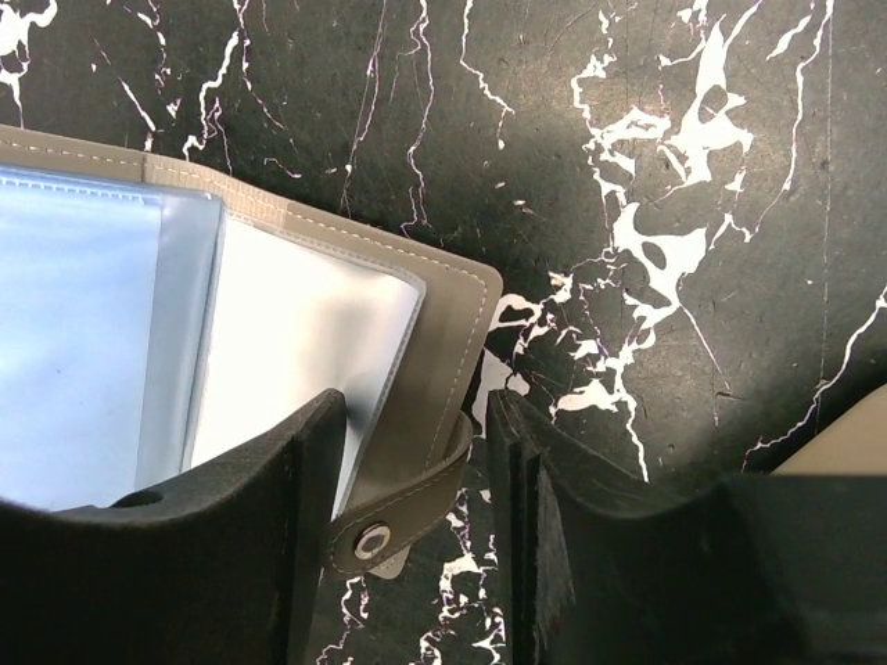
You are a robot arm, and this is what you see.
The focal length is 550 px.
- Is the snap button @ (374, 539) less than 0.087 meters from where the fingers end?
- yes
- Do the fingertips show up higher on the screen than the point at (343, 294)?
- no
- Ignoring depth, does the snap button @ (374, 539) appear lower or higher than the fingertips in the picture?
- lower
